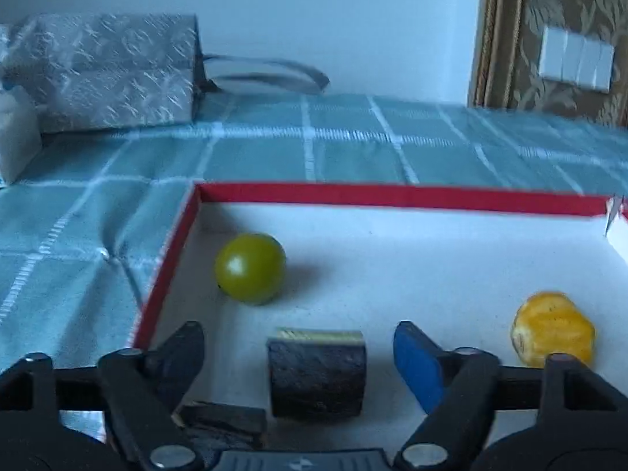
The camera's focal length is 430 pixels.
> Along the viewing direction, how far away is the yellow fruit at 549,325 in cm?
17.8 centimeters
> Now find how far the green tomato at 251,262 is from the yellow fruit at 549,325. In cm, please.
14.7 centimeters
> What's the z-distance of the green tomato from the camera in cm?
20.2 centimeters
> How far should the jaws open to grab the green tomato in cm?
3.4 centimeters
